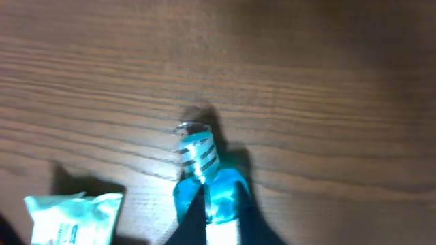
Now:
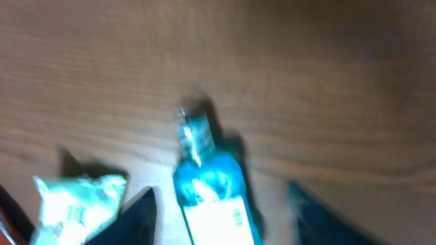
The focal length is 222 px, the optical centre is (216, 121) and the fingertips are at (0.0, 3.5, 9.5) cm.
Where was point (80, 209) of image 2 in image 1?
[71, 227]
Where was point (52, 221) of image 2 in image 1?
[40, 239]
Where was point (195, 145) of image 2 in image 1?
[198, 159]
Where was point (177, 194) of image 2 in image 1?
[178, 211]
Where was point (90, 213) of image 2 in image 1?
[83, 230]
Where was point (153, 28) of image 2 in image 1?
[152, 32]
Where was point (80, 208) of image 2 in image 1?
[71, 225]
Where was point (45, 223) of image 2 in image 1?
[35, 241]
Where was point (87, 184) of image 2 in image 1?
[80, 199]
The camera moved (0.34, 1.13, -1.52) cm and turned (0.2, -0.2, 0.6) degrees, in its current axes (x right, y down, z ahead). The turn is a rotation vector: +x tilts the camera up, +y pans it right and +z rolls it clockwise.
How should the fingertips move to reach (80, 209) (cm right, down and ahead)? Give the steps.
In image 1: (71, 227)
Lens distortion: small
Without the rotation = (71, 227) rotated by (-0.2, 0.2, -0.6) degrees = (73, 229)
Disparity in y = 229 - 209 = 20 px
Pixels from centre = 229 - 121 = 108 px
Depth = (focal length * move down - pixels from centre * move ahead) / disparity = (222 * 1.13 - 108 * (-1.52)) / 20 = (250.86 - (-164.16)) / 20 = 415.02 / 20 = 20.8 cm
Right of the camera ~ -12.9 cm
Down from the camera ~ 8.4 cm
Offset = (right, down, depth) - fingertips = (-12.9, 8.4, 20.8) - (0.0, 3.5, 9.5) = (-12.9, 4.9, 11.3) cm
Between the fingers? no
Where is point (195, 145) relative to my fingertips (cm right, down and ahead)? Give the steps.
In image 1: (198, 159)
Lens distortion: small
Without the rotation = (198, 159) rotated by (-0.2, 0.2, -0.6) degrees = (199, 160)
Disparity in y = 160 - 145 = 15 px
Pixels from centre = 160 - 121 = 39 px
Depth = (focal length * move down - pixels from centre * move ahead) / disparity = (222 * 1.13 - 39 * (-1.52)) / 15 = (250.86 - (-59.28)) / 15 = 310.14 / 15 = 20.7 cm
Right of the camera = (x - centre x) * depth / focal length = (195 - 216) * 20.7 / 222 = -2.0 cm
Down from the camera = (y - centre y) * depth / focal length = (145 - 121) * 20.7 / 222 = 2.2 cm
Offset = (right, down, depth) - fingertips = (-2.0, 2.2, 20.7) - (0.0, 3.5, 9.5) = (-2.0, -1.3, 11.2) cm
Between the fingers? no
